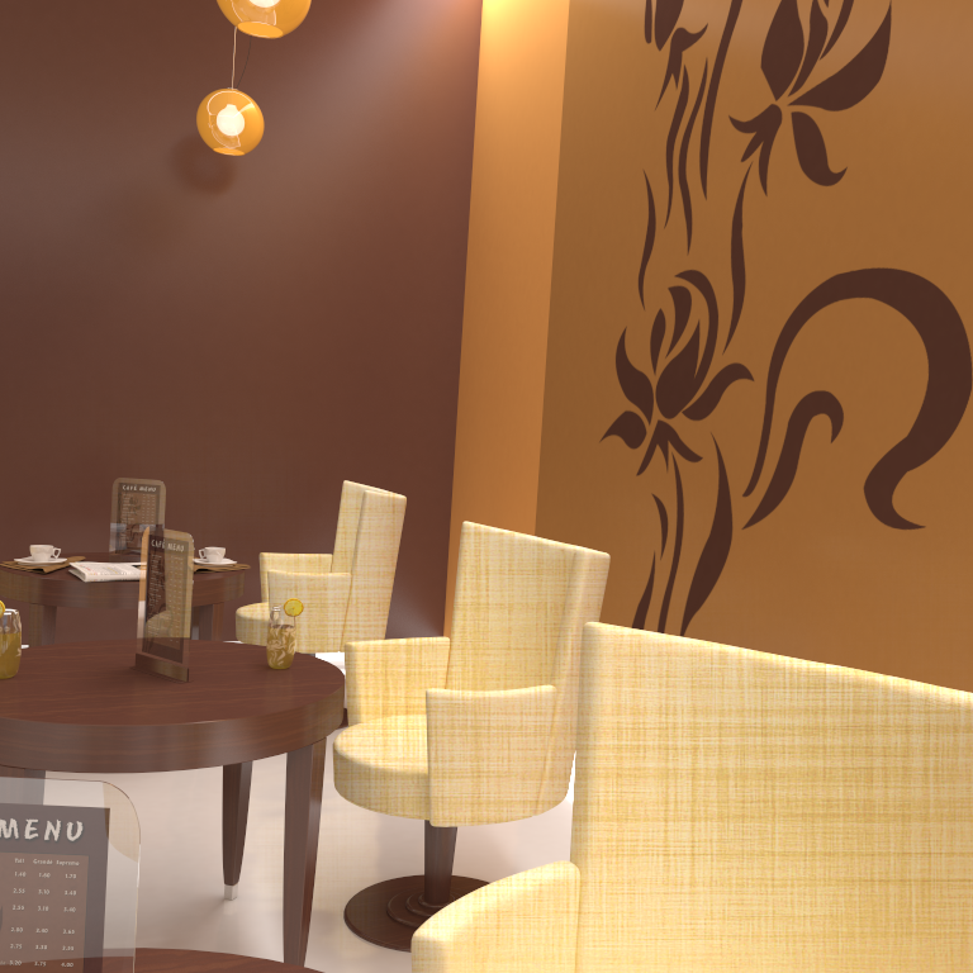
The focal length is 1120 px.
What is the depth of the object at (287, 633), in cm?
273.8
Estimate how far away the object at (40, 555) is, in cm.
416.2
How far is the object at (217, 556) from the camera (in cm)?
445.6
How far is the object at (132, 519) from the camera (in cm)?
435.4
